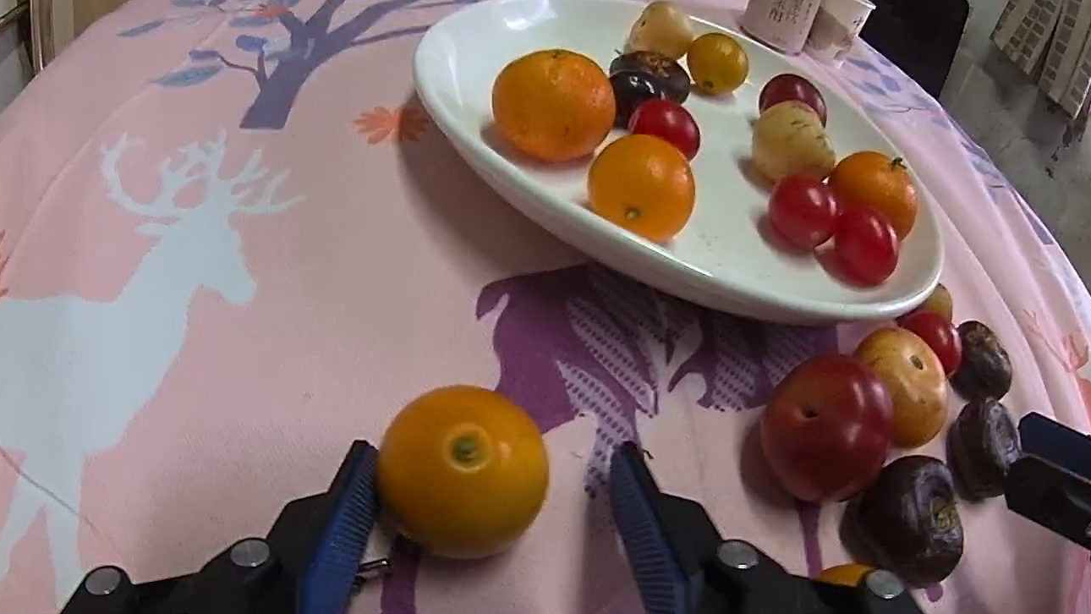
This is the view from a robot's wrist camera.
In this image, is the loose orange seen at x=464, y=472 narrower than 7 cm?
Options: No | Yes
Yes
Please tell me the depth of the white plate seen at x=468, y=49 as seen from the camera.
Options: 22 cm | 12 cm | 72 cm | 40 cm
22 cm
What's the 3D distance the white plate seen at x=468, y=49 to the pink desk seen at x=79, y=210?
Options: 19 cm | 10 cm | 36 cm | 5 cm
19 cm
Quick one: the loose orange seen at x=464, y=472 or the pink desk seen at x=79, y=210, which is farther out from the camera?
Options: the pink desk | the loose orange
the pink desk
